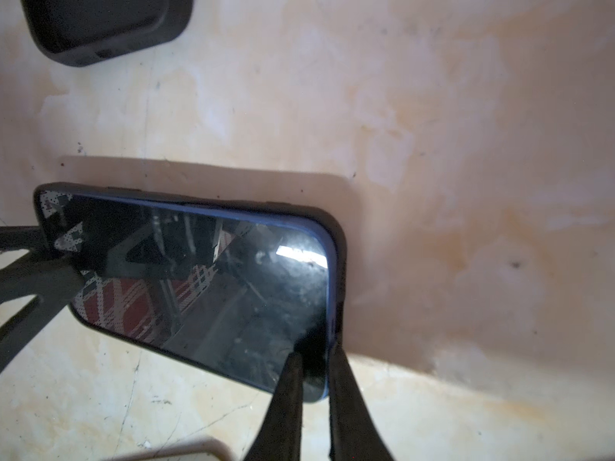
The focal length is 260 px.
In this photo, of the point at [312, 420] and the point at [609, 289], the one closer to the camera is the point at [609, 289].
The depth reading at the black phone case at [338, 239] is 7.9 centimeters.
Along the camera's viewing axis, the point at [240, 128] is 8.0 centimeters out.
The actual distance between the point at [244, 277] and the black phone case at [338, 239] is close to 3.5 centimeters.
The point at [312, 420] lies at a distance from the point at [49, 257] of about 13.9 centimeters.
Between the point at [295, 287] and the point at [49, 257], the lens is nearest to the point at [295, 287].
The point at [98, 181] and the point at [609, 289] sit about 16.7 centimeters from each other.
